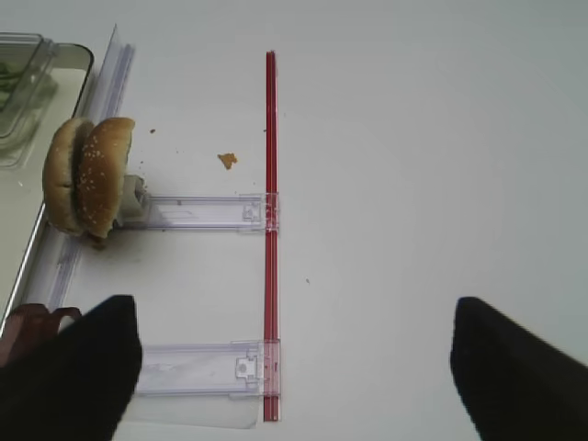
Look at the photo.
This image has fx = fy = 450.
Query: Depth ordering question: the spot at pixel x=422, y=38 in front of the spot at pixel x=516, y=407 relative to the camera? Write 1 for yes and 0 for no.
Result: 0
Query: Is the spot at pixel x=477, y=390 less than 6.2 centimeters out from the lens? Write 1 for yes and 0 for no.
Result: 0
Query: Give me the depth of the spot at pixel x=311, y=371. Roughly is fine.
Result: 33 centimeters
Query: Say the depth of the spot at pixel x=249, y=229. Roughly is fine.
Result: 39 centimeters
